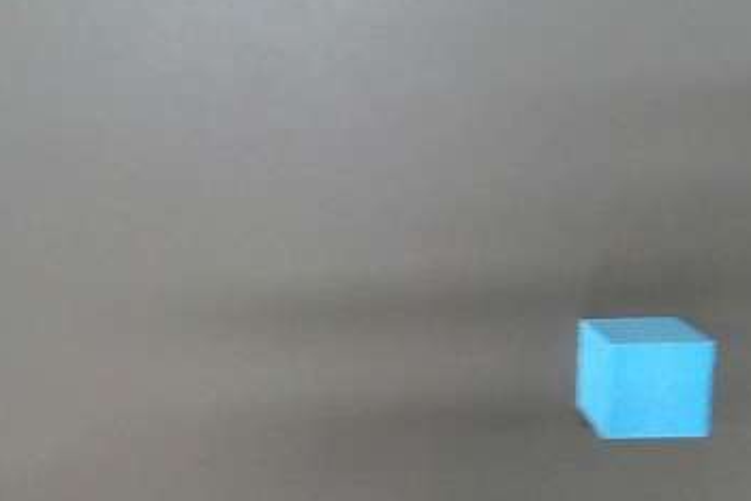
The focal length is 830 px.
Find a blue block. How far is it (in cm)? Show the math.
Location: (645, 369)
Opposite edges: (578, 377), (711, 377)
Span in pixels = 711 - 578 = 133 px
Real span ≈ 7.7 cm
Depth = focal length * real span / span in pixels = 830 * 7.7 / 133 = 48.1 cm
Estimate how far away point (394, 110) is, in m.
0.51
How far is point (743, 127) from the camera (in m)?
0.50
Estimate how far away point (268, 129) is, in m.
0.52
